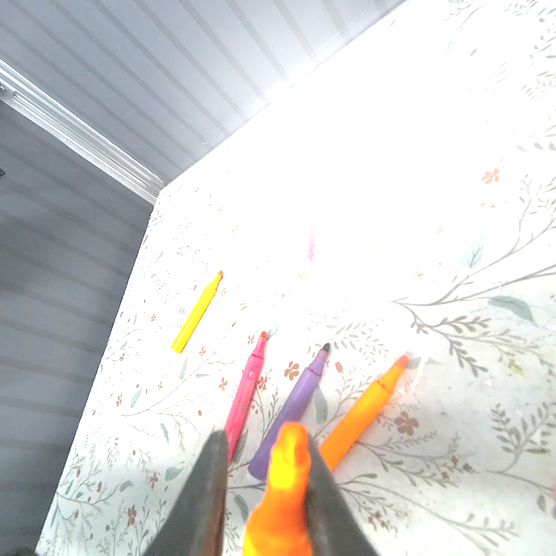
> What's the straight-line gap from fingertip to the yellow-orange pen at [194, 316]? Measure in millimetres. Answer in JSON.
{"estimate_mm": 331}
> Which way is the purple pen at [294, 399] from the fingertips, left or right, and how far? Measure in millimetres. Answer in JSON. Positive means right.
{"right_mm": 30}
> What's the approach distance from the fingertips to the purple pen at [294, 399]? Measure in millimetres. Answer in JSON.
{"estimate_mm": 123}
